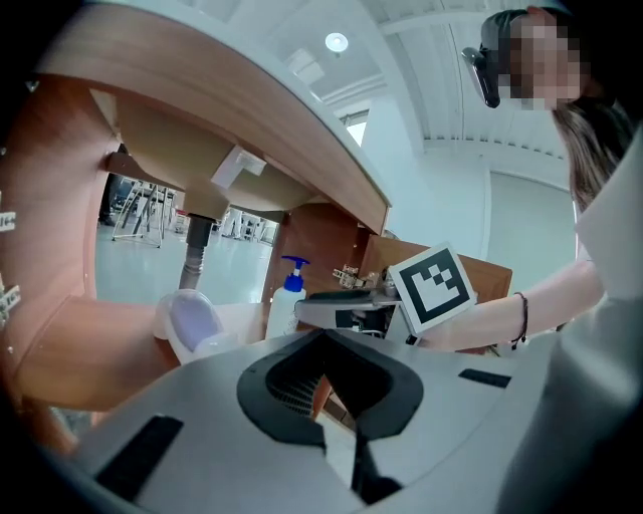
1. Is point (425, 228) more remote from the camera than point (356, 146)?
yes
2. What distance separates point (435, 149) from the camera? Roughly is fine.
180 centimeters
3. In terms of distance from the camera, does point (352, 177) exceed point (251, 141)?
yes
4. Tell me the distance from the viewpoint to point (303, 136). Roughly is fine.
12 centimeters
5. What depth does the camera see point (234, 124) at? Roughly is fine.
8 centimeters
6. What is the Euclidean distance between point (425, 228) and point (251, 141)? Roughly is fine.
242 centimeters
